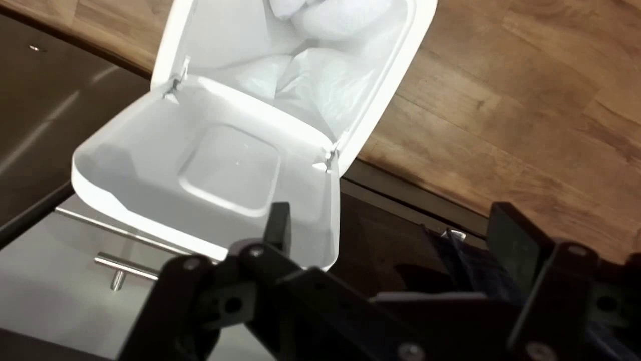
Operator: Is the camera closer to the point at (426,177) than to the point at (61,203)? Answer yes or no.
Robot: No
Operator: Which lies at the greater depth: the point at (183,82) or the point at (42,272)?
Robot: point at (183,82)
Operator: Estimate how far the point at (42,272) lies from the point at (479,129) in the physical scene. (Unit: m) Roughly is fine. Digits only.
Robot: 1.18
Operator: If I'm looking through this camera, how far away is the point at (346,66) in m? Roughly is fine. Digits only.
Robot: 0.72
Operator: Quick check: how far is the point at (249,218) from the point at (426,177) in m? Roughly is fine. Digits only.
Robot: 0.97
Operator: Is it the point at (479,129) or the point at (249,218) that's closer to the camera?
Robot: point at (249,218)
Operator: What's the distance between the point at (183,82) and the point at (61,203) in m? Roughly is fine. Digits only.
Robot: 0.22
